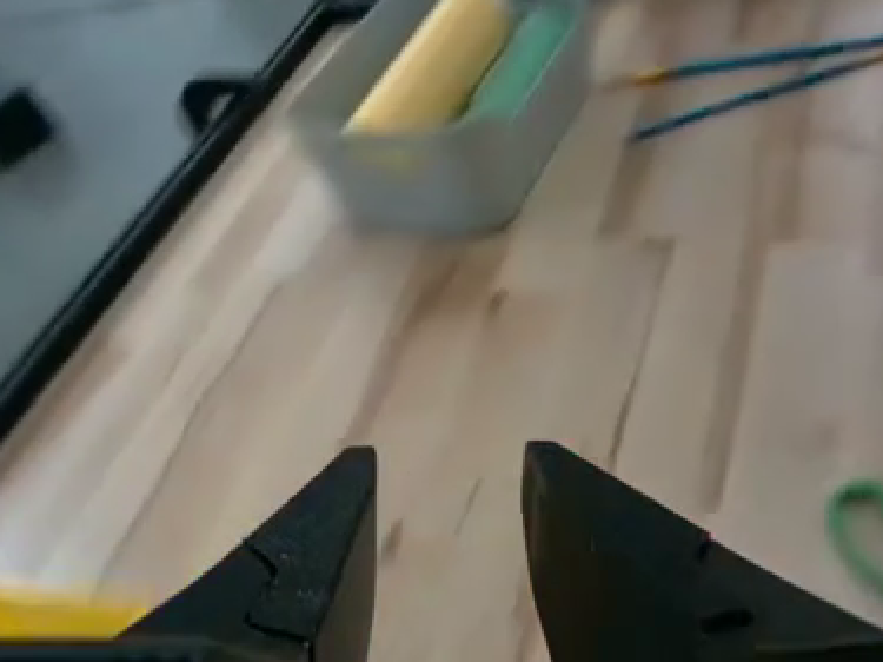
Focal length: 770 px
Moving straight along its axis, the tool tip reaches the level of the yellow bottle located at 422,90 after 36.9 cm.
To line up on the yellow bottle located at 422,90, the camera view shows the gripper should go up.
